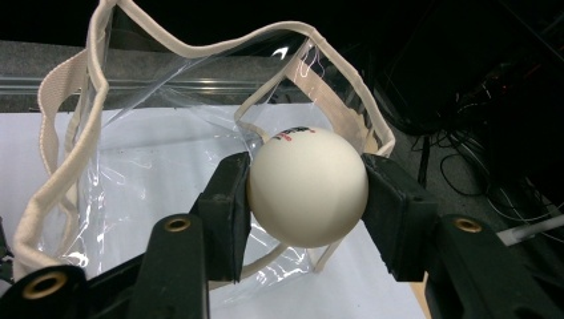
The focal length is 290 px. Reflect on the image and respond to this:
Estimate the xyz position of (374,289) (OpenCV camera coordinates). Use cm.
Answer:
(11.5, 16.1, 35.6)

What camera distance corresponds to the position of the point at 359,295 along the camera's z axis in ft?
1.137

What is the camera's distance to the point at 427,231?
2.78 inches

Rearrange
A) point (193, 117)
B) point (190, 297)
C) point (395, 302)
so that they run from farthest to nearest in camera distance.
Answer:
point (193, 117) > point (395, 302) > point (190, 297)

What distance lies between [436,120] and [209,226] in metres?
1.682

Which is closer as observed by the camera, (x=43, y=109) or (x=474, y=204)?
(x=43, y=109)

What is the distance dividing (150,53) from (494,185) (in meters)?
1.676

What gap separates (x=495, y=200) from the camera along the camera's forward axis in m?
1.445

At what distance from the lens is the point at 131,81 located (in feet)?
0.867

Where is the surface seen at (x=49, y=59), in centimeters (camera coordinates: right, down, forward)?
(-89.2, -38.5, 110.5)

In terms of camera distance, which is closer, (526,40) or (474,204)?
(526,40)

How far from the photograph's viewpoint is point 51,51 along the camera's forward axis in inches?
44.23

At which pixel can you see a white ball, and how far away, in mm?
(306,186), 79 mm

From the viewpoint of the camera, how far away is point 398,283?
0.370m

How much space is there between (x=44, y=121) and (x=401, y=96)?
63.18 inches

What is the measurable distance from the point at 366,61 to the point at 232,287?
1303 mm

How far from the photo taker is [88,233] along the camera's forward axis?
0.296 metres

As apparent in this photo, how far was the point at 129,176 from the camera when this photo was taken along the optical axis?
0.341 meters
